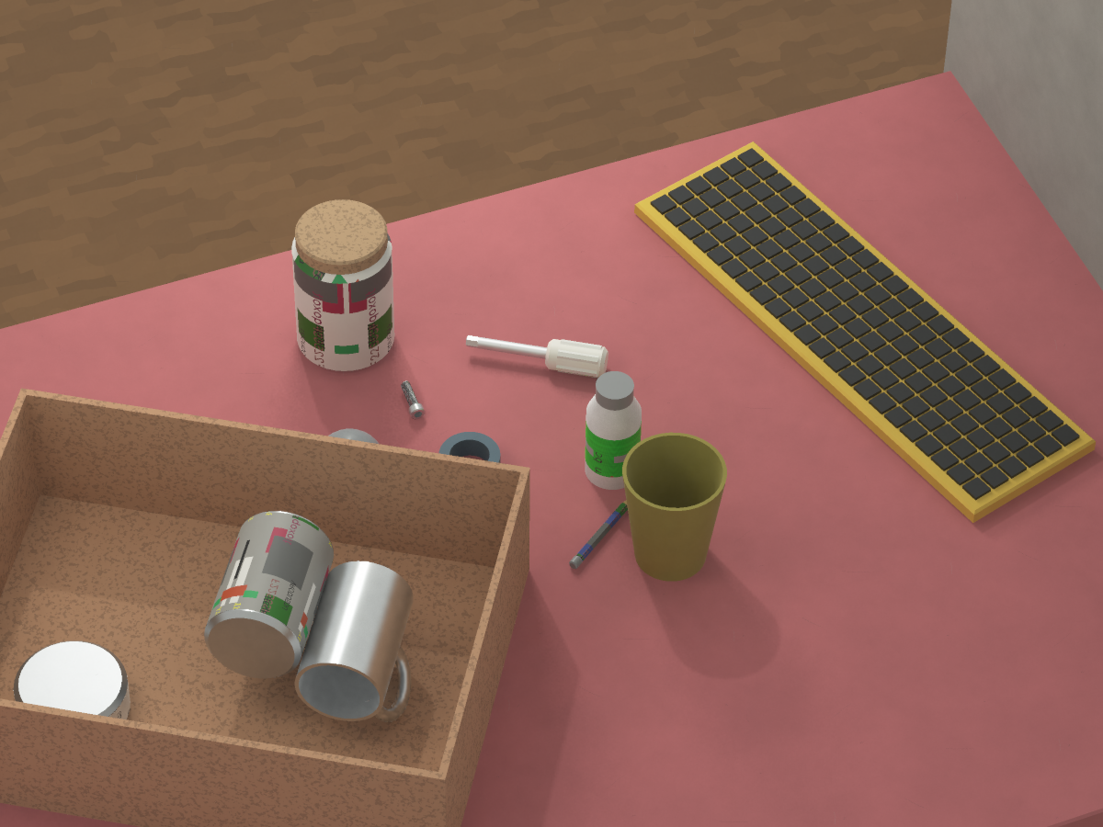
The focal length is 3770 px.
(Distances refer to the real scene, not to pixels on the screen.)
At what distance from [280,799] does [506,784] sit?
184mm

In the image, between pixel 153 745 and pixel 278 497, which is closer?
pixel 153 745

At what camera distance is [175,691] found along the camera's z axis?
2.85m

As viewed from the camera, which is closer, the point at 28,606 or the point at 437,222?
the point at 28,606

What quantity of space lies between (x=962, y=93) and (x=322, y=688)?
0.88 meters

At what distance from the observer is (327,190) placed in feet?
14.18

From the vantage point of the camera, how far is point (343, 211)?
3.02 meters

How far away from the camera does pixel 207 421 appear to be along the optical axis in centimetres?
288.0

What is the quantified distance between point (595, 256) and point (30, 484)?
0.53 m

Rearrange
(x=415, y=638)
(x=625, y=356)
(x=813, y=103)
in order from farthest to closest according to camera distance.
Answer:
1. (x=813, y=103)
2. (x=625, y=356)
3. (x=415, y=638)

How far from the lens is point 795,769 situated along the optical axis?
2.81 m

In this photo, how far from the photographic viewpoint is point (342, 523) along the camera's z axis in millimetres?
2934

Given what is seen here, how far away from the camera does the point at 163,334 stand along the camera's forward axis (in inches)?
122.30

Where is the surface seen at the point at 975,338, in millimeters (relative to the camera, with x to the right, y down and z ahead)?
(348, -62, 3093)

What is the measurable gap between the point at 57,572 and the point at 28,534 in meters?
0.05

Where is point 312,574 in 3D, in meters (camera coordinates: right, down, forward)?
(-0.178, 0.120, 2.807)

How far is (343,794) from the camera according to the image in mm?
2690
